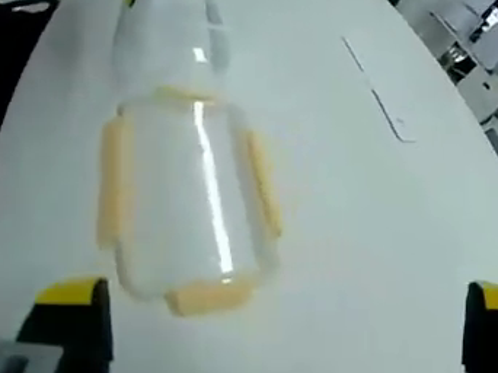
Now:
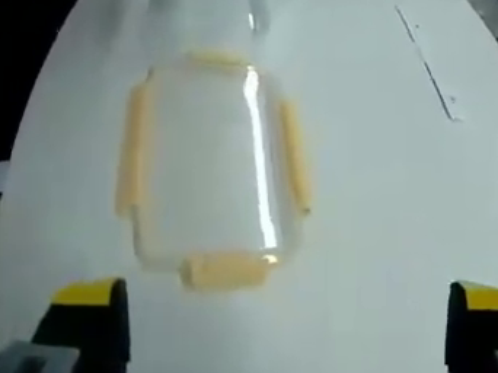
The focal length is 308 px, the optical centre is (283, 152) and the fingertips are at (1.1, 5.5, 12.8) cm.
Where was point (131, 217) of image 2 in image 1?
[114, 249]
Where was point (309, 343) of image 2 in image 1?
[297, 358]
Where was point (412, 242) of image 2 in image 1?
[379, 258]
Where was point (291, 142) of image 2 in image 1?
[259, 169]
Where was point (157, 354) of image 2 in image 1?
out of view
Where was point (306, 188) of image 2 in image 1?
[276, 212]
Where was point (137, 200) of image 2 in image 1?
[119, 232]
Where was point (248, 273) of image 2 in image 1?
[231, 297]
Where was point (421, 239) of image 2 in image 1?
[387, 254]
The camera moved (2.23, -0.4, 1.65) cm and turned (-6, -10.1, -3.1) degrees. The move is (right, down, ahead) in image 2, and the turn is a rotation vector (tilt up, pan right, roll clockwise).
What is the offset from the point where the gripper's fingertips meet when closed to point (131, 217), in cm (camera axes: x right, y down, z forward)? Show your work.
In image 1: (114, 249)
Lens distortion: too large to triangulate
Depth ~ 21.6 cm
Right of the camera ~ -11.9 cm
Down from the camera ~ 5.1 cm
From the fingertips = (right, down, depth) - fingertips = (-11.9, 5.1, 21.6) - (1.1, 5.5, 12.8) = (-13.0, -0.4, 8.8) cm
If I closed now, would that point be between the fingertips? no
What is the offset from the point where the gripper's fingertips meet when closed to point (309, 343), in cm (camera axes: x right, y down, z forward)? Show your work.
In image 1: (297, 358)
Lens distortion: too large to triangulate
Depth ~ 22.1 cm
Right of the camera ~ 2.1 cm
Down from the camera ~ 15.9 cm
From the fingertips = (right, down, depth) - fingertips = (2.1, 15.9, 22.1) - (1.1, 5.5, 12.8) = (1.0, 10.4, 9.3) cm
If I closed now, would that point be between the fingertips? no
